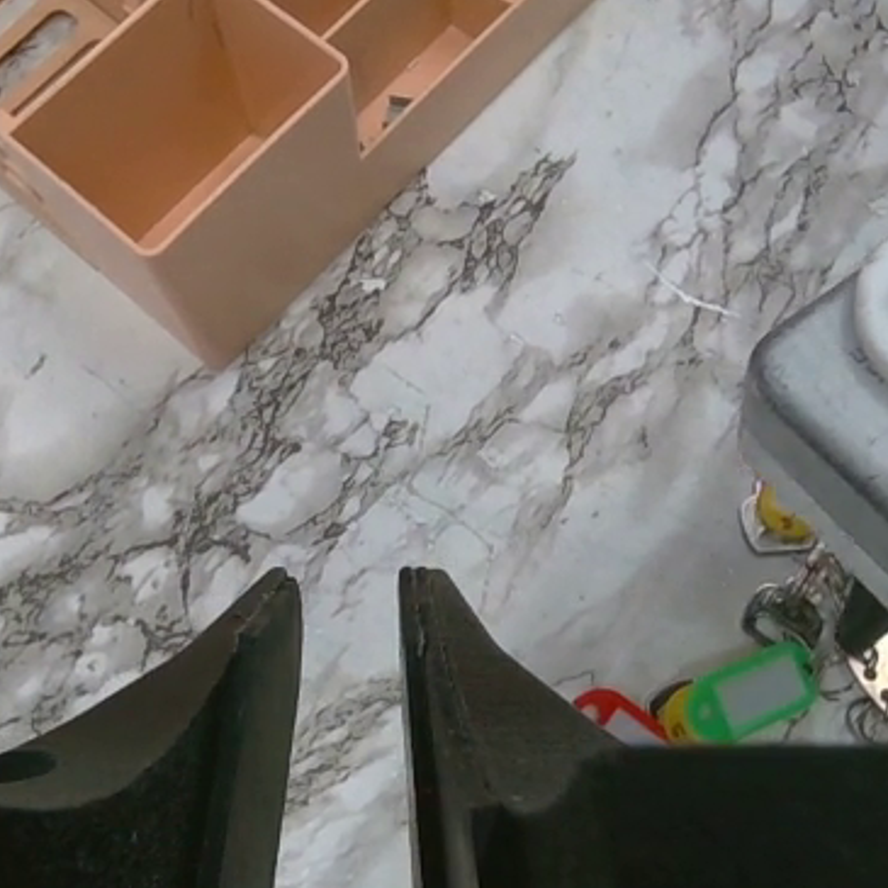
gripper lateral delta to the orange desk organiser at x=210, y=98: 0.055m to the left.
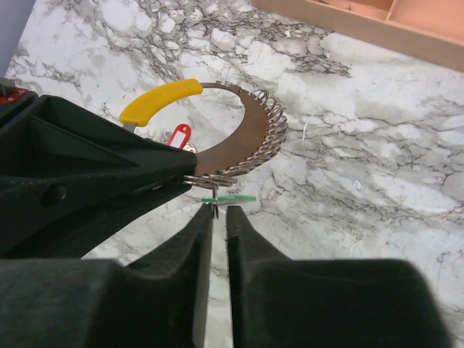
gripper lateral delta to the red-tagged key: 0.057m to the left.
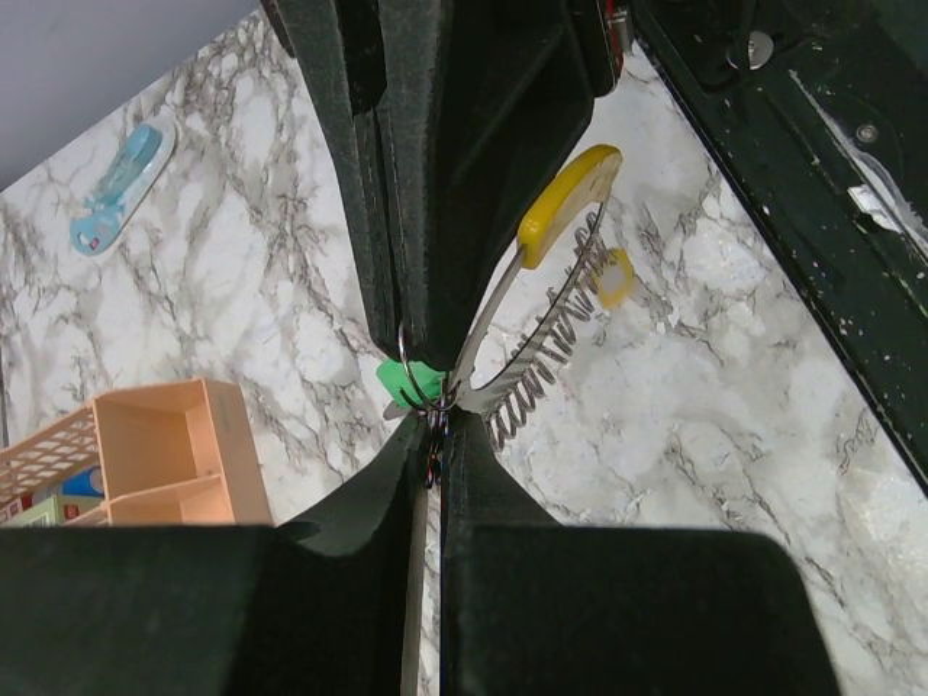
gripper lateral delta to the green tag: 0.010m to the left.
